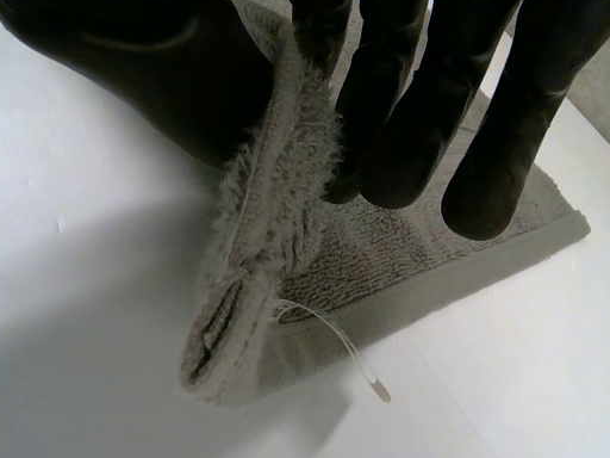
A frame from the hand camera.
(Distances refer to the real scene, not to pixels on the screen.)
The estimated distance from the spot at <70, 111> to the spot at <106, 154> is 0.02 m.
In the real scene, the spot at <534, 314> and the spot at <562, 321> are separated by 0.03 m, point to point.
The range from the camera to the spot at <562, 321> is 0.28 m.
The camera sees the spot at <495, 438> at a depth of 0.20 m.
Along the camera's viewing axis, the spot at <597, 221> is 0.40 m out.
Looking through the camera, the spot at <37, 351> is about 0.13 m away.
The straight-line distance between the spot at <37, 351> and the spot at <597, 221> is 0.42 m.
